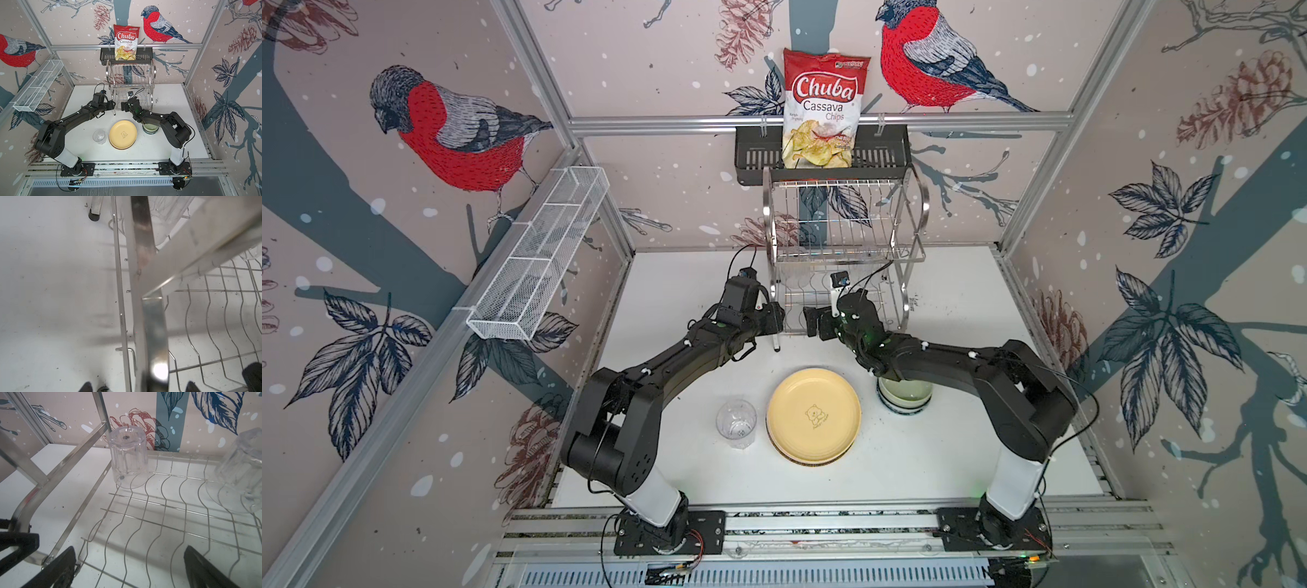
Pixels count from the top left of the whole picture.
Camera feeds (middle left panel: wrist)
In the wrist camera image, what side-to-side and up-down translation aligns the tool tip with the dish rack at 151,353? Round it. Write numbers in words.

Right: one centimetre and up: three centimetres.

